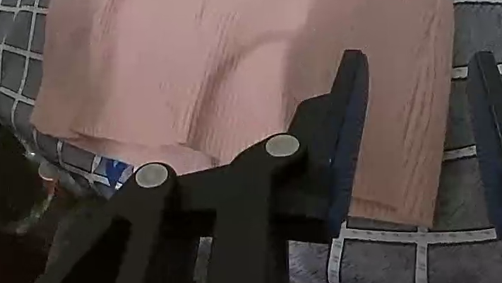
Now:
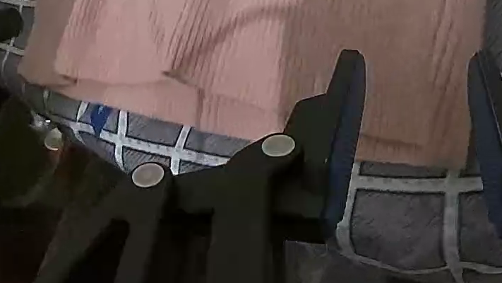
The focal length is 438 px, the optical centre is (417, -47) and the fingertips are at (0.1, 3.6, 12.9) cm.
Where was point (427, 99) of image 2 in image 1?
[402, 167]
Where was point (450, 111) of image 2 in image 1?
[421, 177]
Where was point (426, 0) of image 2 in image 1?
[401, 85]
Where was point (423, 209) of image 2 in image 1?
[399, 256]
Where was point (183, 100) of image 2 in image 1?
[197, 162]
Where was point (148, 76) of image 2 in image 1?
[164, 142]
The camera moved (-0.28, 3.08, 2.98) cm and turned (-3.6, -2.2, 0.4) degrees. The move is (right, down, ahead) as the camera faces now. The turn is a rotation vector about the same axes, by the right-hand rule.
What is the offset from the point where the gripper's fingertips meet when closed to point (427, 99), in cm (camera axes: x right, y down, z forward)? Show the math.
Match in image 1: (402, 167)
Lens distortion: too large to triangulate
Estimated depth ≈ 14.5 cm
Right of the camera ≈ 0.4 cm
Down from the camera ≈ 5.0 cm
From the fingertips = (right, down, depth) - fingertips = (0.4, 5.0, 14.5) - (0.1, 3.6, 12.9) = (0.3, 1.4, 1.6) cm
Between the fingers? maybe
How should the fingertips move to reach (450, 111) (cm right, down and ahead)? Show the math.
Match in image 1: (421, 177)
Lens distortion: too large to triangulate
Estimated depth ≈ 14.1 cm
Right of the camera ≈ 1.1 cm
Down from the camera ≈ 5.3 cm
From the fingertips = (right, down, depth) - fingertips = (1.1, 5.3, 14.1) - (0.1, 3.6, 12.9) = (1.0, 1.7, 1.2) cm
Between the fingers? no
